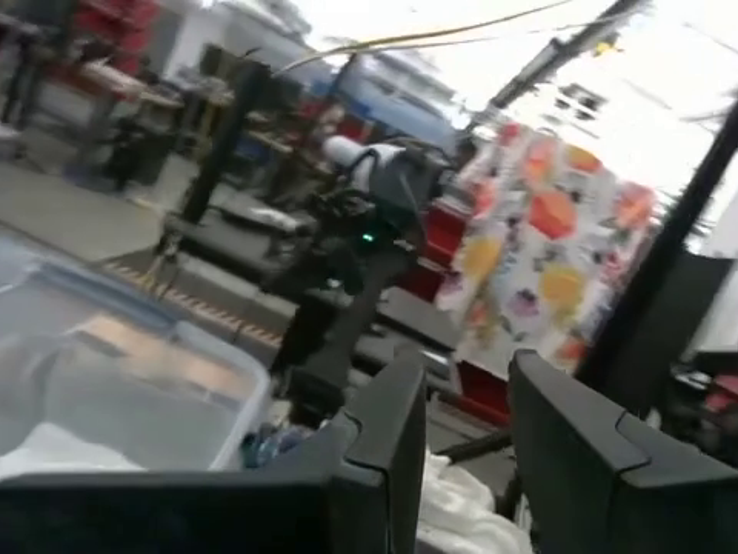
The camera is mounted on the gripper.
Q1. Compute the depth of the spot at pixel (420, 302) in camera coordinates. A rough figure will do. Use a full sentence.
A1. By my estimate, the spot at pixel (420, 302) is 1.8m from the camera.

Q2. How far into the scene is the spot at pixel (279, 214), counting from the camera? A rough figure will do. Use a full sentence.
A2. The estimated depth of the spot at pixel (279, 214) from the camera is 1.4m.

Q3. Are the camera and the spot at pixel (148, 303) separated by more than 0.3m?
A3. yes

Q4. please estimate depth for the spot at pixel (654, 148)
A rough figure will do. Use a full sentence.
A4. Relative to the camera, the spot at pixel (654, 148) sits at a depth of 4.4m.

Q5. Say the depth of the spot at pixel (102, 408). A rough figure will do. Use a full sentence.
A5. By my estimate, the spot at pixel (102, 408) is 0.5m from the camera.

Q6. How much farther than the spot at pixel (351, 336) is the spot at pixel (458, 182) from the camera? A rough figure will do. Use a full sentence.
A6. The difference in camera distance, the spot at pixel (458, 182) minus the spot at pixel (351, 336), is 2.1m.

